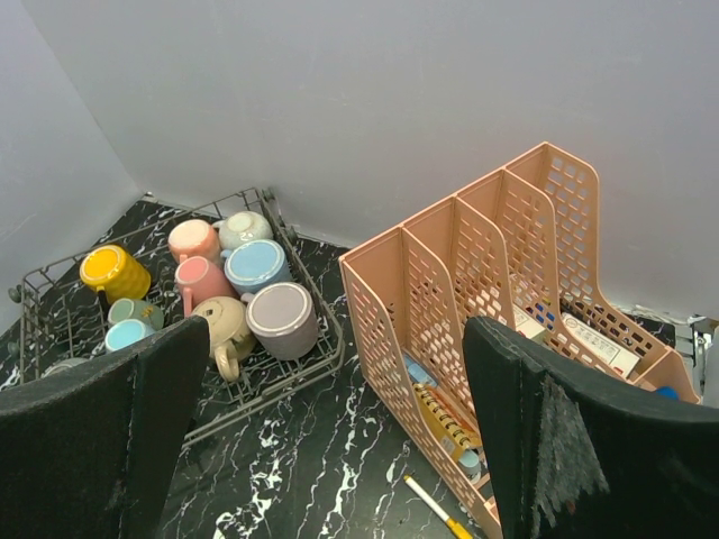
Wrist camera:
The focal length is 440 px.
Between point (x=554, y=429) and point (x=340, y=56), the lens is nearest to point (x=554, y=429).
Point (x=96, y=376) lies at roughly 86 mm from the camera.
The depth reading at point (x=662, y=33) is 454 mm.
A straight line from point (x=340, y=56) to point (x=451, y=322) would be 399 mm long.
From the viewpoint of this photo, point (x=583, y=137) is 564 mm away.
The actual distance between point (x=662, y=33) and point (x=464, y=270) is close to 330 mm.
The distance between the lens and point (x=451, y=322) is 514 mm.
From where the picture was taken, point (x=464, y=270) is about 588 mm away.
